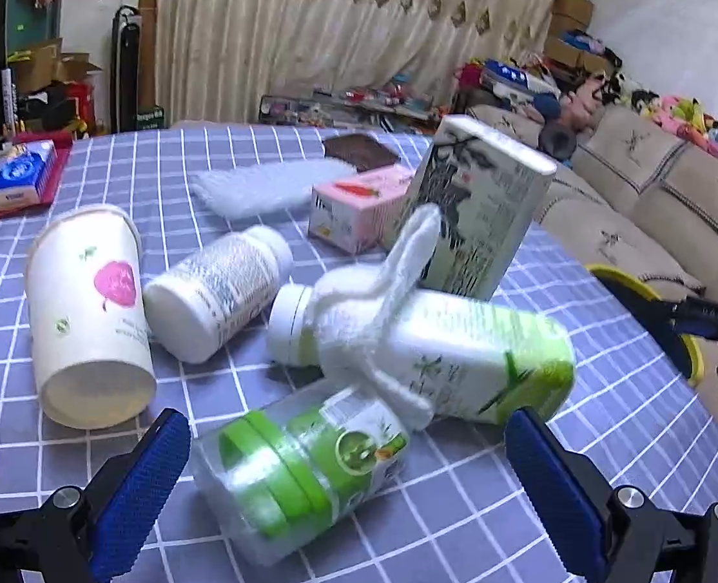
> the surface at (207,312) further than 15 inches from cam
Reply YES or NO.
NO.
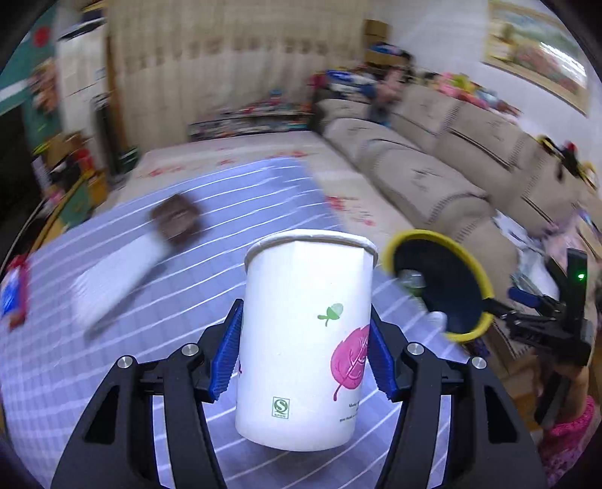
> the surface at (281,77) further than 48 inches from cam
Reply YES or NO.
YES.
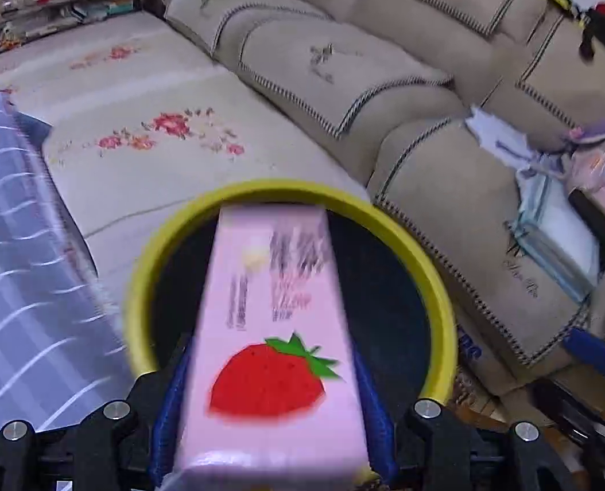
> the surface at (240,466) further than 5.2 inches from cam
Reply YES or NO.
NO.
